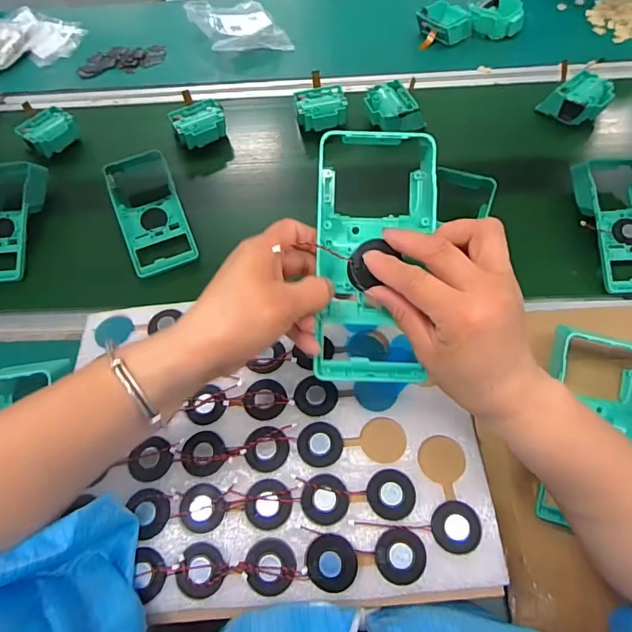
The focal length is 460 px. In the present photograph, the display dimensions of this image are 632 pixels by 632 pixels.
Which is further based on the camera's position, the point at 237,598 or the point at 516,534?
the point at 516,534

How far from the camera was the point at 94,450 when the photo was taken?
257 millimetres

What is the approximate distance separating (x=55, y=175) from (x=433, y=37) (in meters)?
0.69

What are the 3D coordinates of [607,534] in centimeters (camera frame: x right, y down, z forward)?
(18.0, 13.5, 28.2)

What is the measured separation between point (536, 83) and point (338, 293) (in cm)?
59.7

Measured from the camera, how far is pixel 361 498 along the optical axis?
33.2 centimetres

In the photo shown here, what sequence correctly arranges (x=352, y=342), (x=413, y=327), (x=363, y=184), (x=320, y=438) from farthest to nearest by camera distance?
1. (x=363, y=184)
2. (x=352, y=342)
3. (x=320, y=438)
4. (x=413, y=327)

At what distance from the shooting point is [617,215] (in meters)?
0.58

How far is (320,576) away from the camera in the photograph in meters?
0.30

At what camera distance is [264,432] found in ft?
1.16

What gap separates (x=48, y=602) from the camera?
0.871 ft

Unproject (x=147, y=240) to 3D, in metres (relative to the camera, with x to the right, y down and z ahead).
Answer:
(-0.223, -0.100, 0.602)

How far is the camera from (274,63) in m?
0.80

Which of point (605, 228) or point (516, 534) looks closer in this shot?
point (516, 534)

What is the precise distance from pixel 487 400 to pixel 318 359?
0.11 meters

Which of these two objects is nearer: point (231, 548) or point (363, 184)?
point (231, 548)

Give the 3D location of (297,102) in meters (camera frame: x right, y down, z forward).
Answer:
(-0.028, -0.327, 0.697)

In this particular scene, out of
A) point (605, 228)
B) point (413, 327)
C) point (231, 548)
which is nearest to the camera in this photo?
point (413, 327)

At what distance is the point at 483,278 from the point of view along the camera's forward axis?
263 millimetres

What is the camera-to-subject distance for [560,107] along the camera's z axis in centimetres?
67.3

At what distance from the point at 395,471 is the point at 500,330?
0.14 meters

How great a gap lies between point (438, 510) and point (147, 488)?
215 millimetres

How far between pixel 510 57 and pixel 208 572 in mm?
938
